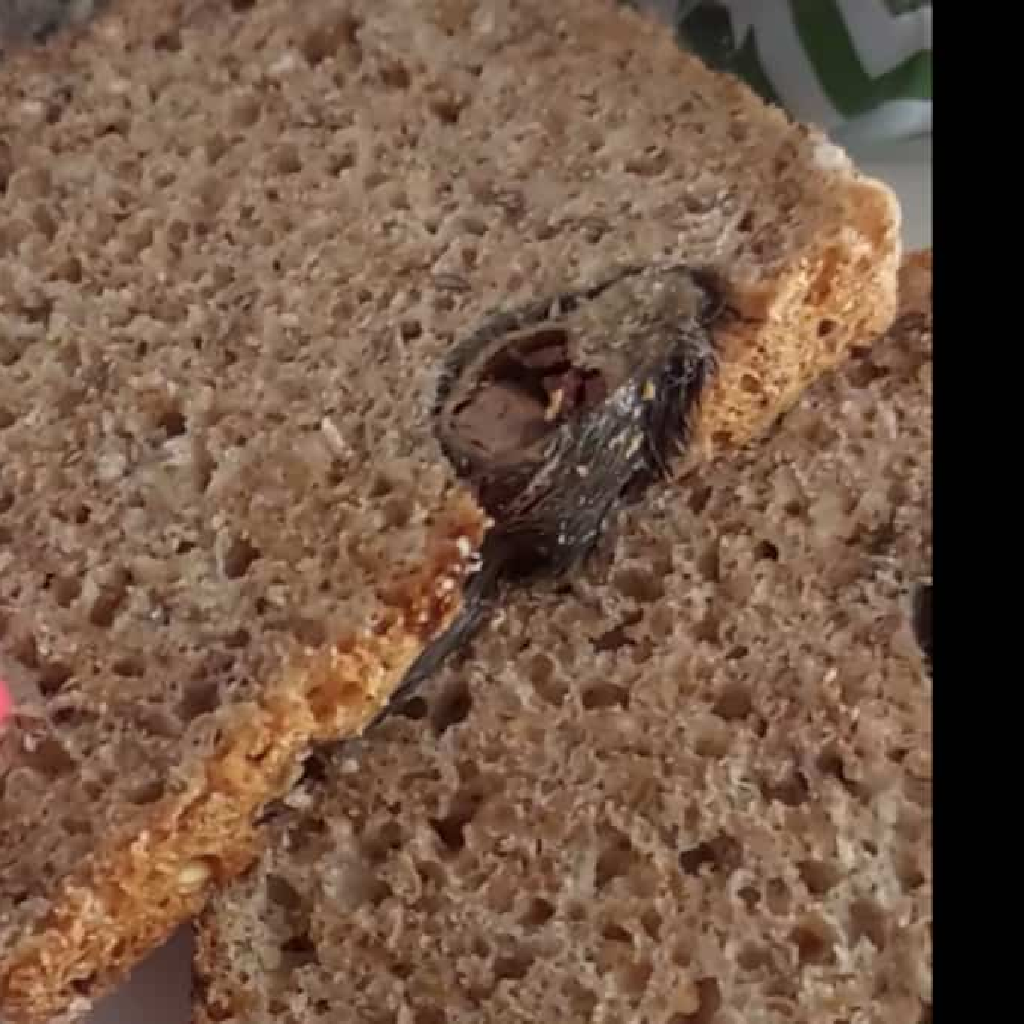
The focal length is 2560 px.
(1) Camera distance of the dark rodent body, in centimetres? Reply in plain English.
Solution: The dark rodent body has a depth from the camera of 18.9 cm.
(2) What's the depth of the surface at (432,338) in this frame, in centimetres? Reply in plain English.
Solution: The surface at (432,338) is at a depth of 19.9 cm.
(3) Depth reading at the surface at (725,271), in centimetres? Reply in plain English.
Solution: The image puts the surface at (725,271) at a depth of 19.7 cm.
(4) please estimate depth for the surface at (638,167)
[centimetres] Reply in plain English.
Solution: From where the picture was taken, the surface at (638,167) is about 20.5 cm away.
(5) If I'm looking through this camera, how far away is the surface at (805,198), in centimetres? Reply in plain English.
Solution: Along the camera's viewing axis, the surface at (805,198) is 19.8 cm out.
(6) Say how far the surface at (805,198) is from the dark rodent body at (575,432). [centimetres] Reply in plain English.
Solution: The surface at (805,198) and the dark rodent body at (575,432) are 2.8 cm apart.
